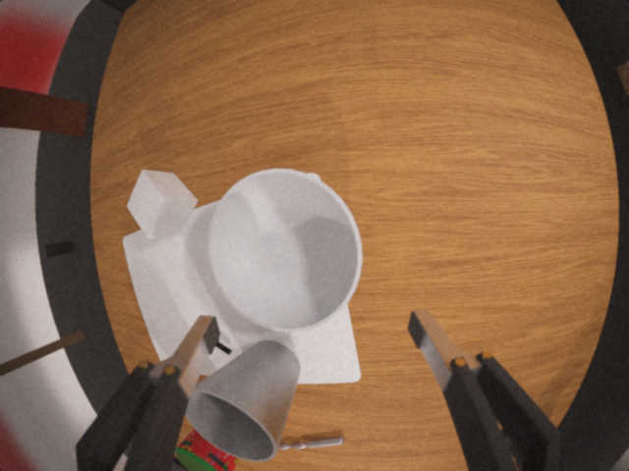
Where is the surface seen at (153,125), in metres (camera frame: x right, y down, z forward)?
(-0.215, -0.148, 0.254)

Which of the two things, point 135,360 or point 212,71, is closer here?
point 212,71

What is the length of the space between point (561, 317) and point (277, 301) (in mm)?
315

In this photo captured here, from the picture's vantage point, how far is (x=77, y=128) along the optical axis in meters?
1.202

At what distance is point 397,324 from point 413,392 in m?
0.091

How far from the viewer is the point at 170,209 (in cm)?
21.2

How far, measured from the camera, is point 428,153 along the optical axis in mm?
185

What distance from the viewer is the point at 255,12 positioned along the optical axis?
204mm

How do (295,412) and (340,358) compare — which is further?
(295,412)

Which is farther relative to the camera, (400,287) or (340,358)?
(340,358)

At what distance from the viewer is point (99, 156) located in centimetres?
29.6

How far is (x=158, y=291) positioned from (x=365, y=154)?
305 mm

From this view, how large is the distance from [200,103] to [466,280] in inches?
13.19

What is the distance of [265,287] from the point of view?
8.77 inches

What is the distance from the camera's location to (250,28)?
208 mm

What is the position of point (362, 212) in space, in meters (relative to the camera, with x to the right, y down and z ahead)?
(0.041, -0.020, 0.205)

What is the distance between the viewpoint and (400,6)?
0.545 feet
